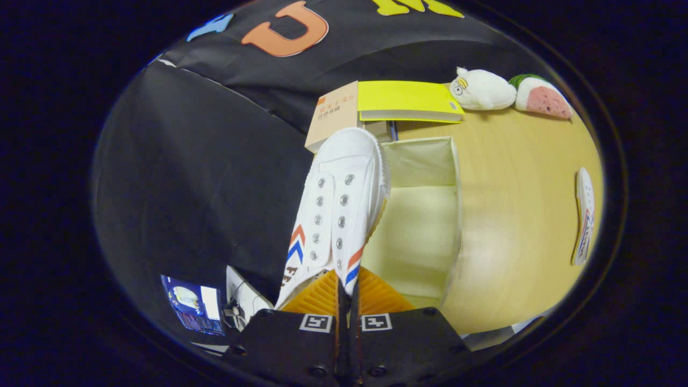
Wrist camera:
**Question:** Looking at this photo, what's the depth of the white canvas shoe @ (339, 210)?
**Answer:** About 13.0cm from the camera.

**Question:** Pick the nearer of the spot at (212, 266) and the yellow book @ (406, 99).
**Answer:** The yellow book @ (406, 99) is the nearer one.

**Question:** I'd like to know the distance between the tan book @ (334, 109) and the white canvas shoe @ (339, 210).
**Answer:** Estimated: 43.3cm.

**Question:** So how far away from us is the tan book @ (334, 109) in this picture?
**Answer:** 43.8cm.

